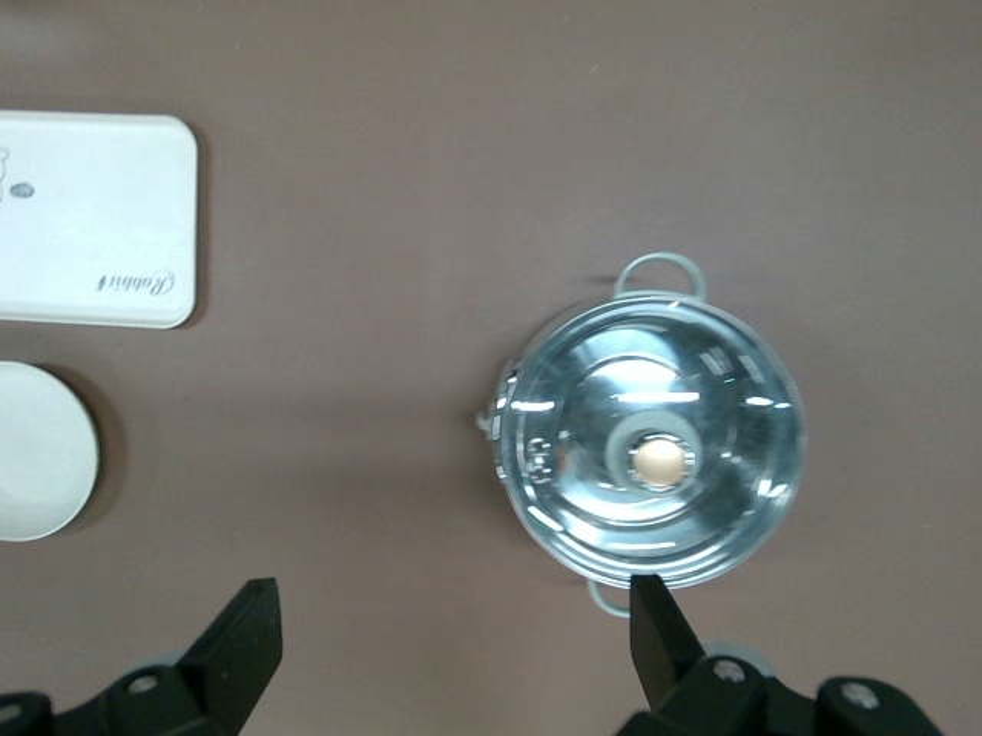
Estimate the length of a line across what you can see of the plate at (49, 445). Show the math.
Real span ≈ 17.7 cm
Opposite edges: (49, 373), (49, 534)
Apparent span = 534 - 373 = 161 px
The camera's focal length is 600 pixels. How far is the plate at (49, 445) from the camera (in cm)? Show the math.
Distance = focal length · real span / apparent span = 600 · 17.7 / 161 = 66.0 cm
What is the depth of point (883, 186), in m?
0.56
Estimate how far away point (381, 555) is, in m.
0.64
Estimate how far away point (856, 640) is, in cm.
60.0
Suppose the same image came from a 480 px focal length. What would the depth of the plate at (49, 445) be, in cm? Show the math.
Distance = focal length · real span / apparent span = 480 · 17.7 / 161 = 52.8 cm
